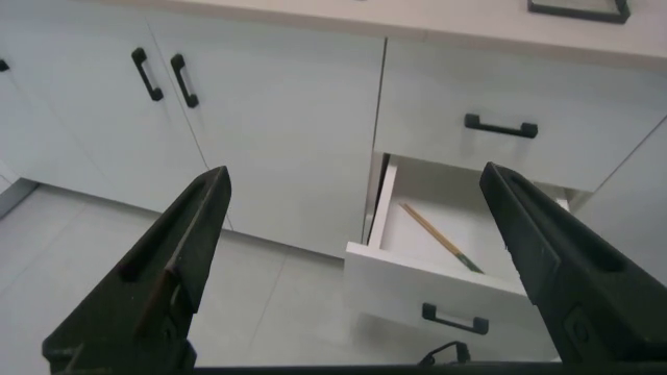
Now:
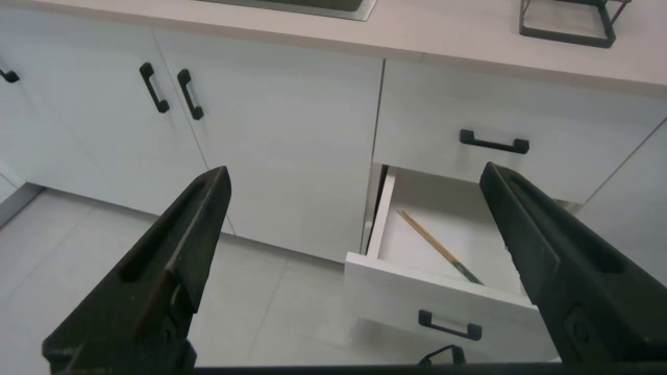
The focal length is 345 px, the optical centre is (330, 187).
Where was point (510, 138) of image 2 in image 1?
[517, 121]
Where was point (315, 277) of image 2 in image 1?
[315, 273]
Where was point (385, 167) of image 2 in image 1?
[386, 156]
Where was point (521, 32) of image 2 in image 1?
[530, 9]
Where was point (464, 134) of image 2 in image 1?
[469, 119]
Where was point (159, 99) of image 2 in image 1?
[153, 87]
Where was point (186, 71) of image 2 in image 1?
[179, 56]
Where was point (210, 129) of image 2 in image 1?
[205, 118]
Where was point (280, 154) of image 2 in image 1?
[278, 144]
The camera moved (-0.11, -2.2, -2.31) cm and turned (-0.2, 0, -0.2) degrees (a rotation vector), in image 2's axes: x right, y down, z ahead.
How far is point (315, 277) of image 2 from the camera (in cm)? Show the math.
Match in image 1: (315, 273)
Lens distortion: small
Corrected for the turn = (315, 273) rotated by (0.2, 0, 0.2) degrees = (315, 272)
Shift in y = 272 − 277 = -5 px, too small to triangulate
Depth by eye ≈ 108.1 cm
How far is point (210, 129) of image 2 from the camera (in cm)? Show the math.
Match in image 1: (205, 118)
Lens distortion: small
Corrected for the turn = (205, 118) rotated by (0.2, 0, 0.2) degrees = (205, 116)
Shift in y = 116 − 129 = -13 px
Pixels from centre = 116 − 187 = -71 px
Depth = (focal length × move down − pixels from centre × move ahead) / shift = (345 × (-2.2) − (-71) × (-2.31)) / (-13) = (-759 − 164.01) / (-13) = -923.01 / (-13) = 71.0 cm
